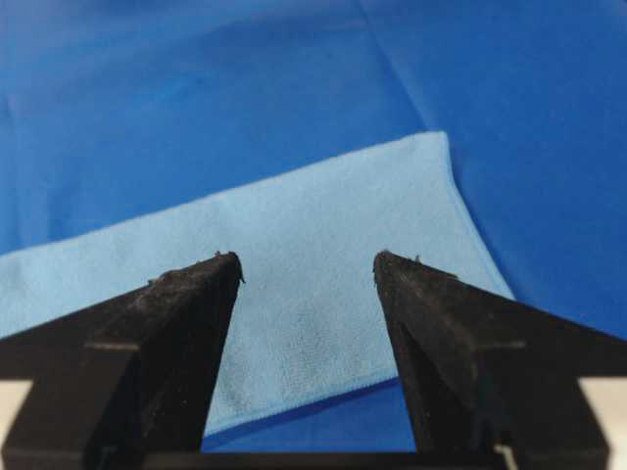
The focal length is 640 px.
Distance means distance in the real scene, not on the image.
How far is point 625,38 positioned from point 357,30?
0.184 m

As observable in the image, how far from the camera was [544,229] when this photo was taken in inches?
14.14

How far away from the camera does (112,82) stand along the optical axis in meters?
0.468

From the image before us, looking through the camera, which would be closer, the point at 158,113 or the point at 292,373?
the point at 292,373

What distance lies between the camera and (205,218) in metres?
0.383

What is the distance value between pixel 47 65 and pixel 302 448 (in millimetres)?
361

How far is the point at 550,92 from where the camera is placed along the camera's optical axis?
419 mm

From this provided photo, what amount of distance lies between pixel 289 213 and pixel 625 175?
200 mm

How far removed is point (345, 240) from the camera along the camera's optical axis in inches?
14.37

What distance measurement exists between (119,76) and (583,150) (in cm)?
32.6

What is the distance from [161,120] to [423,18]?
20.4 centimetres

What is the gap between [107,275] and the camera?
36.5cm

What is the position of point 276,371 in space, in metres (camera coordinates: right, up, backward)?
(-0.017, -0.065, -0.323)

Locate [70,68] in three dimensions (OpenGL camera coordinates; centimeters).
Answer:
(-18.2, 13.4, -48.4)

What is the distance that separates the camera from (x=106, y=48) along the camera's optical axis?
1.620 ft

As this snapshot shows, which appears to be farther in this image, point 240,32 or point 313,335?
point 240,32

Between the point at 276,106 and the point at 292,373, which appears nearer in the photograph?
the point at 292,373

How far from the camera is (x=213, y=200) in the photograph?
39.1 centimetres

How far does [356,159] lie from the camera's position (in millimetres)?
400

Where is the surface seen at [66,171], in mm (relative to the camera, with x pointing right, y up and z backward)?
(-160, 48, -418)

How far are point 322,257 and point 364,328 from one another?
0.051 metres
